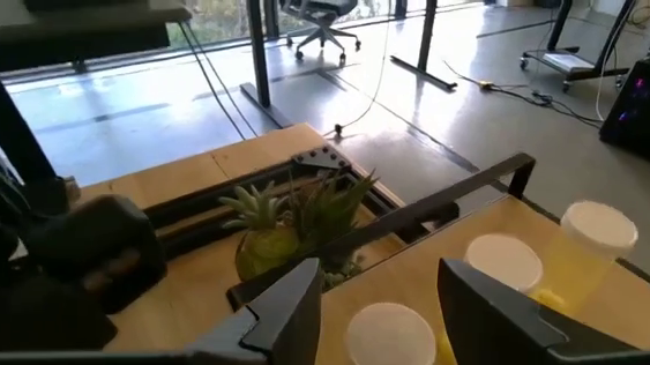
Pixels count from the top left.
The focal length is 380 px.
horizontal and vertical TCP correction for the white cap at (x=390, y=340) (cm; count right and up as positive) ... [0.1, -1.9]
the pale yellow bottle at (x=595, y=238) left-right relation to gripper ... right
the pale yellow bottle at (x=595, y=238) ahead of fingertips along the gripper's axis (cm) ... 3.6
